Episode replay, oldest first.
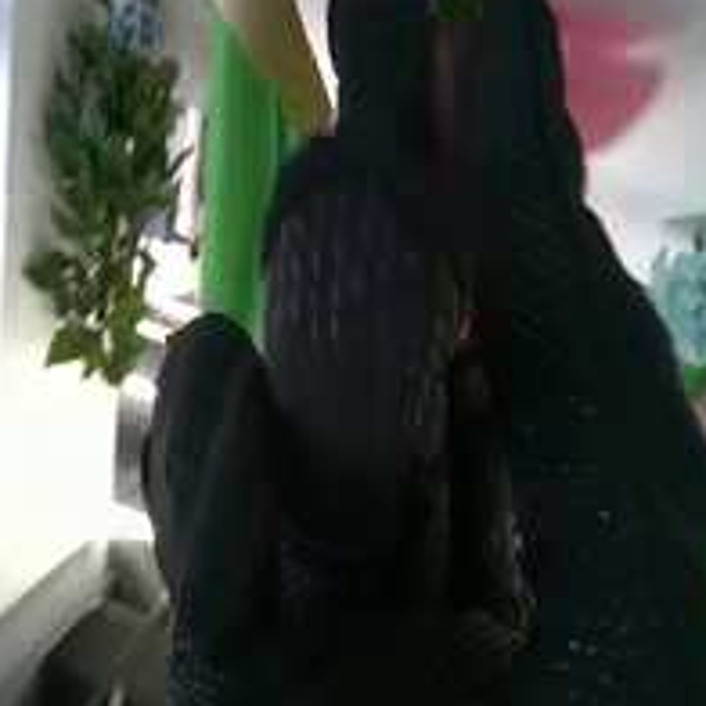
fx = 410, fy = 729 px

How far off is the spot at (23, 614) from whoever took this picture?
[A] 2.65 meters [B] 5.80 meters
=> [A]
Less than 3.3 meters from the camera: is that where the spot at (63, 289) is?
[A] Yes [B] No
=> [A]
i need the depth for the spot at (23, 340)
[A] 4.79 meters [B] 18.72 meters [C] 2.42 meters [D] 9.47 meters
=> [C]
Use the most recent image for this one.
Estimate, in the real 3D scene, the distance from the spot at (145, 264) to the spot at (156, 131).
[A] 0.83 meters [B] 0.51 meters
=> [B]
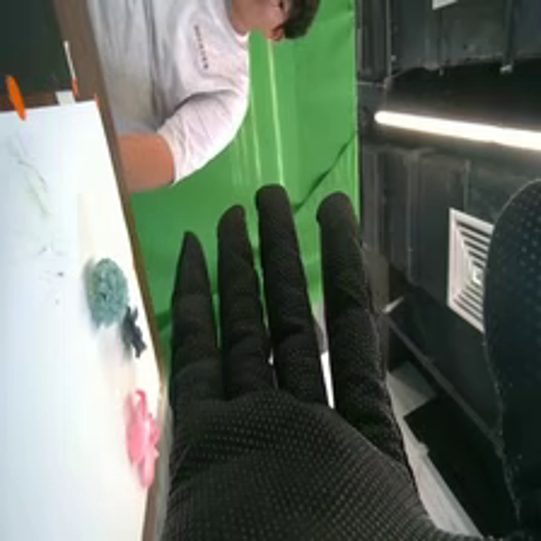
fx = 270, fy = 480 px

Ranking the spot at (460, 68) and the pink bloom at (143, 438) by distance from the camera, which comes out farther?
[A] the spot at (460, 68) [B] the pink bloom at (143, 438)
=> [A]
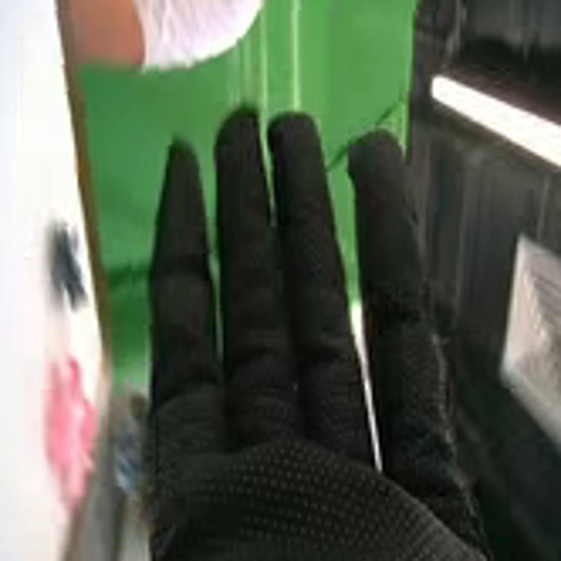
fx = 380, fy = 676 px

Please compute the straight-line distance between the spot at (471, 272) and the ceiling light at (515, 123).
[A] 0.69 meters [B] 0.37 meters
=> [A]
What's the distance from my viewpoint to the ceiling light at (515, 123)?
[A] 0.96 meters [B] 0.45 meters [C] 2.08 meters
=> [C]
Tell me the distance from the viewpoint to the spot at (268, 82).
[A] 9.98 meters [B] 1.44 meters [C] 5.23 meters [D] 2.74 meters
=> [B]
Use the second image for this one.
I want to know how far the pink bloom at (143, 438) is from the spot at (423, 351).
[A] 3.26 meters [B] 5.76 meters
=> [A]
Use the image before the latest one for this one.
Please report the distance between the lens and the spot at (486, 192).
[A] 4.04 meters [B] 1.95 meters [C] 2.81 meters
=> [B]
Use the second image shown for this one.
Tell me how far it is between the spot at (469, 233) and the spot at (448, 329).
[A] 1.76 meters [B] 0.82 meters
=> [B]
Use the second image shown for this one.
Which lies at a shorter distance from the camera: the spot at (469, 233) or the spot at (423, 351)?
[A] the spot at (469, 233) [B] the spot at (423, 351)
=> [A]
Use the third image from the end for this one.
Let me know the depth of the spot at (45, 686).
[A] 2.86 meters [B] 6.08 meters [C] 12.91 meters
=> [A]
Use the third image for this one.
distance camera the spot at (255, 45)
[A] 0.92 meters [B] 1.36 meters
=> [B]
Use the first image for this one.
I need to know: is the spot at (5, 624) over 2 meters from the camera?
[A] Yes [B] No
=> [A]
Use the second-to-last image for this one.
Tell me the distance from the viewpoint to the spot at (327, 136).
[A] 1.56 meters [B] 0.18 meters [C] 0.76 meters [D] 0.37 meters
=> [A]
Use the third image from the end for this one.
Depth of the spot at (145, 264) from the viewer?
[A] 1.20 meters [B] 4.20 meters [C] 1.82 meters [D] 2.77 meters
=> [D]
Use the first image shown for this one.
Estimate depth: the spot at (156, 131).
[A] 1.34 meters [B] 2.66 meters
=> [B]
